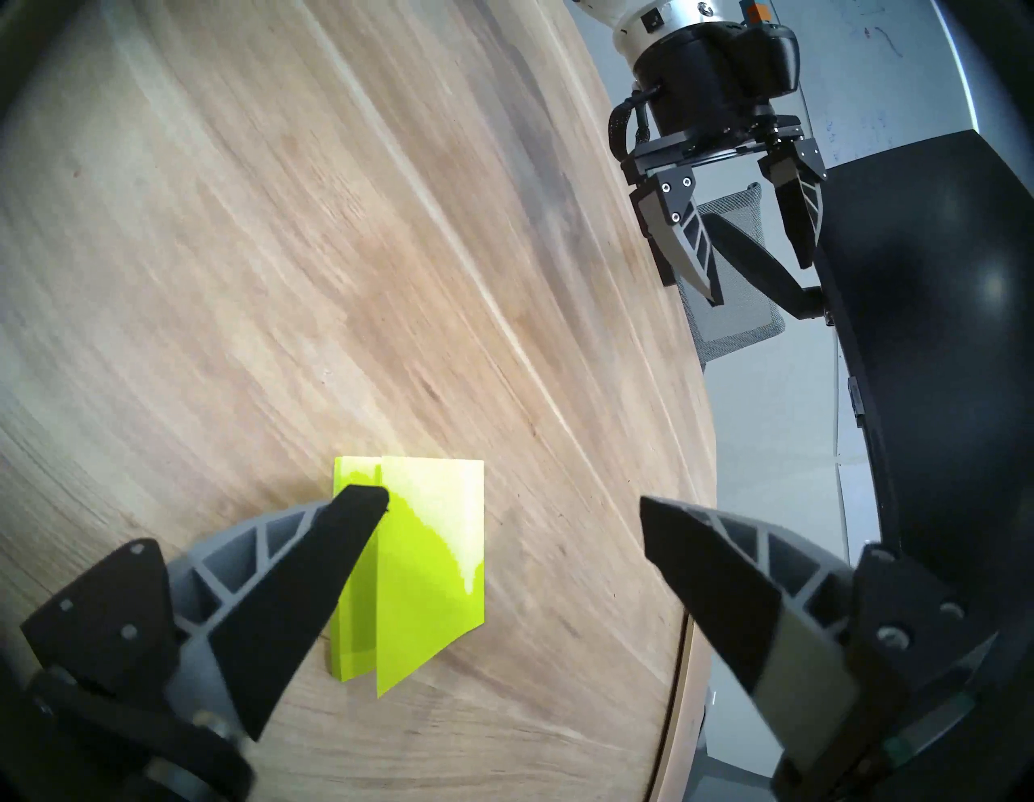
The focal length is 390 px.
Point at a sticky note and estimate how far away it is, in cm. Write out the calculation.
Pixel: (414, 591)
Edge pixels: (406, 676), (410, 458)
Span in pixels = sqrt((410 - 406)^2 + (676 - 458)^2) = 218 px
Physical span: about 7.9 cm
Distance from the camera = focal length * physical span / span in pixels = 390 * 7.9 / 218 = 14.1 cm
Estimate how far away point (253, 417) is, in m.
0.11
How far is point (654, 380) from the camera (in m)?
0.48
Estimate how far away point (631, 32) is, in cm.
21.9
